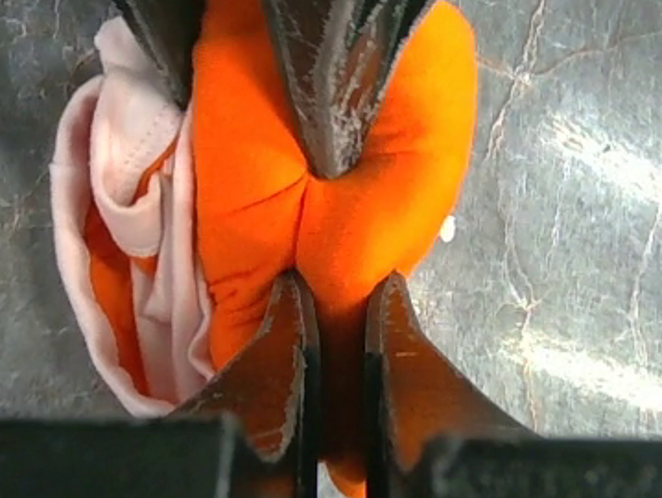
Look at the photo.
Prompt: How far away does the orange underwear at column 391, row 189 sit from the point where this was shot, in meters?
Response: Depth: 0.139m.

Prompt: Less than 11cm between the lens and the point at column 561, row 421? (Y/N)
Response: N

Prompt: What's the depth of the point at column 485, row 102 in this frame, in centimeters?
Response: Estimated at 21.1cm.

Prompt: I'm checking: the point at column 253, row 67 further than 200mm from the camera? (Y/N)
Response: N

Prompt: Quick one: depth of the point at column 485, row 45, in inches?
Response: Roughly 8.4in from the viewpoint.

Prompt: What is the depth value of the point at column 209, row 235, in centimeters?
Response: I'd say 14.3cm.

